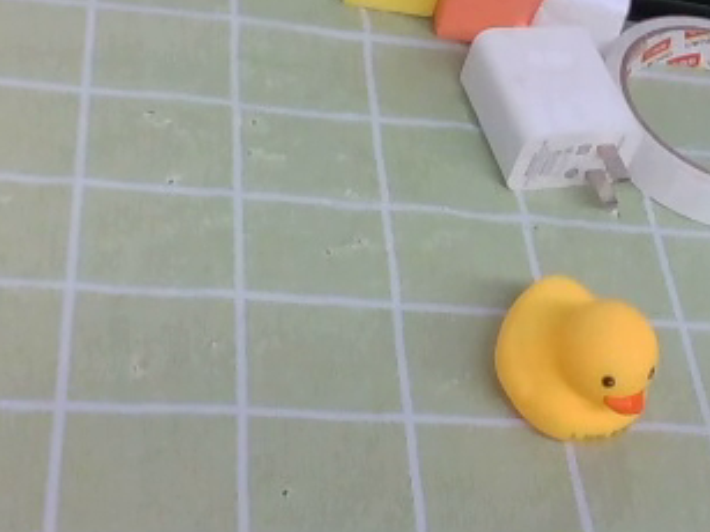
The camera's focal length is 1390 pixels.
**What's the camera's distance to point (x=396, y=172)?**
464 mm

**From where this photo was taken, how far away is point (x=660, y=519)?**
401 mm

**How far away from the viewer does point (x=274, y=21) sit?**
498 mm

**Who's closer to the camera, point (x=329, y=15) or point (x=75, y=149)?**
point (x=75, y=149)

**Compute the depth of point (x=225, y=454) in camera coordinates.**
385 mm

**Tell me the distance from the viewpoint to point (x=343, y=452).**
392 mm

